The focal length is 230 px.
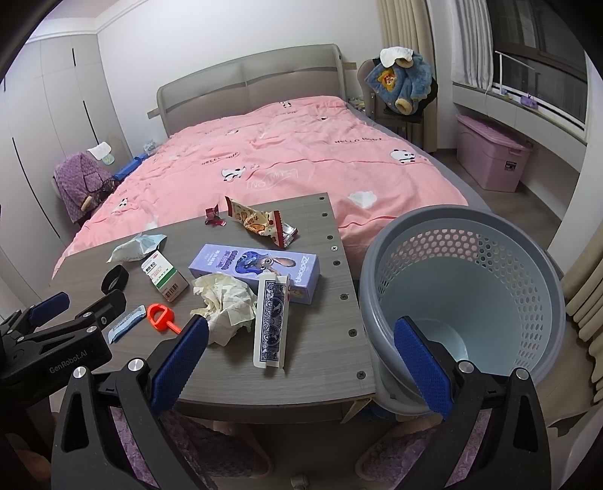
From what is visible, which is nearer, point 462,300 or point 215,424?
point 462,300

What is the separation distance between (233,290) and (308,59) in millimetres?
2313

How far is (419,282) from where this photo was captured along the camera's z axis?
34.3cm

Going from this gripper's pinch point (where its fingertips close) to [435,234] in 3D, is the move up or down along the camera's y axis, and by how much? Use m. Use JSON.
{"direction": "up", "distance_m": 0.062}

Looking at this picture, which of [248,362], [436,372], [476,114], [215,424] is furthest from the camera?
[476,114]

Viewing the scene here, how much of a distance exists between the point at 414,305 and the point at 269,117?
1592 mm

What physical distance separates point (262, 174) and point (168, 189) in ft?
1.25

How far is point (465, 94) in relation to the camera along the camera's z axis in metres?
1.25

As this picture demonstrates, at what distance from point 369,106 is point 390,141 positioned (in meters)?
0.91

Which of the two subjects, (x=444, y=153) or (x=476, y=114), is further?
(x=444, y=153)

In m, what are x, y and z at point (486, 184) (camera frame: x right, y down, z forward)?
(1.420, -0.525, 1.300)

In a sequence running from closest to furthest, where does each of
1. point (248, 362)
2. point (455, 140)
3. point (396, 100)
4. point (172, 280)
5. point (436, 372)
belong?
point (436, 372) → point (248, 362) → point (172, 280) → point (396, 100) → point (455, 140)

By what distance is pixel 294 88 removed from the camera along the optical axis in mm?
1758

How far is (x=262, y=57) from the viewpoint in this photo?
5.176 ft

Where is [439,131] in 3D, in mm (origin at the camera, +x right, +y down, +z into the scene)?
(1298, -1141, 1687)

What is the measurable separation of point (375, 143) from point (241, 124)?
1.08m

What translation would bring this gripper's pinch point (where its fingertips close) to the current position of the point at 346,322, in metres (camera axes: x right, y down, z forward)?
(0.041, 0.031, 0.083)

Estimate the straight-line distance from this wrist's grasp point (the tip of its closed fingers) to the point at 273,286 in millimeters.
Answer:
79

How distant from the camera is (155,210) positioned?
23.06 inches

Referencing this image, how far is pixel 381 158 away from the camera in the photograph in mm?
638

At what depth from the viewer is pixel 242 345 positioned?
0.687ft

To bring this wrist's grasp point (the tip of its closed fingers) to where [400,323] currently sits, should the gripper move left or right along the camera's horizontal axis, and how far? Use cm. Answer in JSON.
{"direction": "right", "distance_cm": 4.6}

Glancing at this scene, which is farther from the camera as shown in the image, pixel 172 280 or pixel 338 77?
pixel 338 77

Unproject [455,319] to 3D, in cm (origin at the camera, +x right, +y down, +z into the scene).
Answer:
(29.8, 12.9, 36.3)

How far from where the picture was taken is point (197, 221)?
383 millimetres

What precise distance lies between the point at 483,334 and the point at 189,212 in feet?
2.27

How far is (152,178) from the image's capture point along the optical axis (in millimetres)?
912
